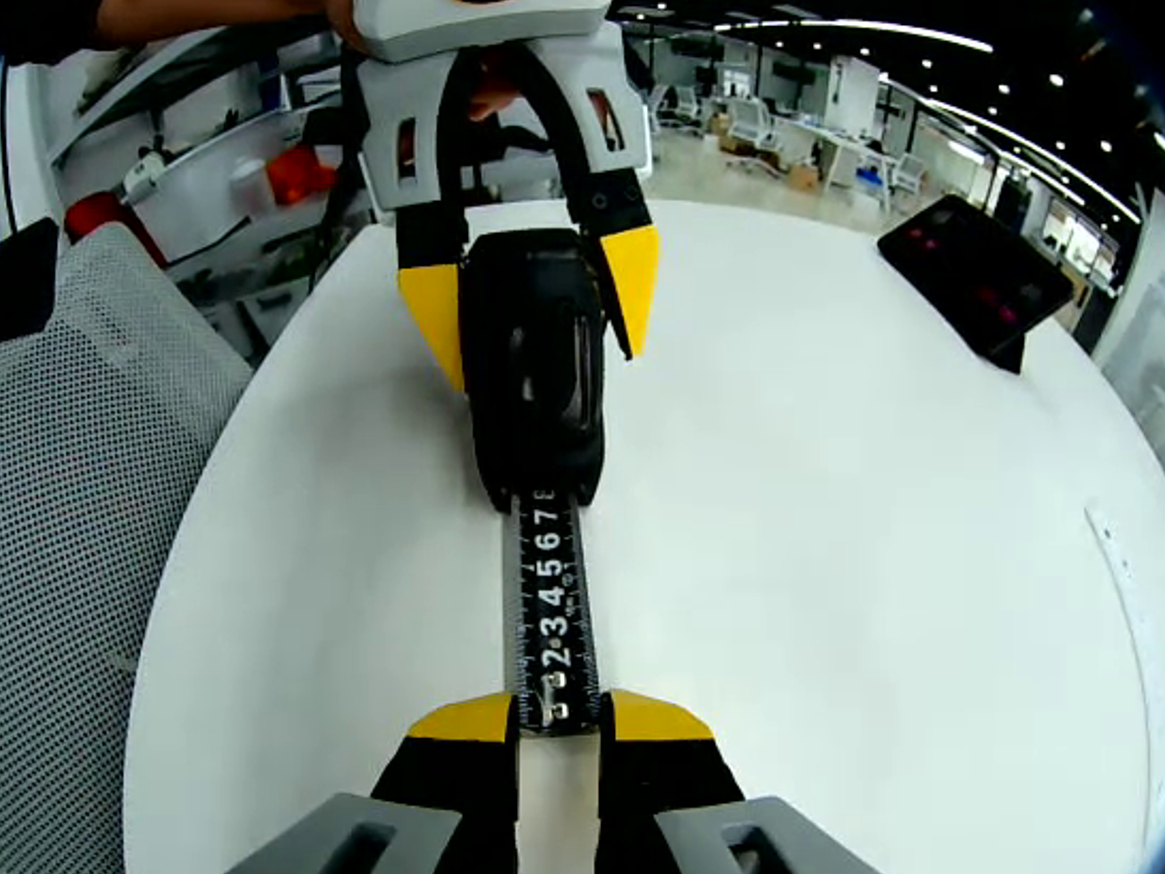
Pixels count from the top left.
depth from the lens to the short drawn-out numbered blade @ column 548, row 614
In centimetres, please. 13.2 cm.
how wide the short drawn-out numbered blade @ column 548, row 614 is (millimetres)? 23 mm.
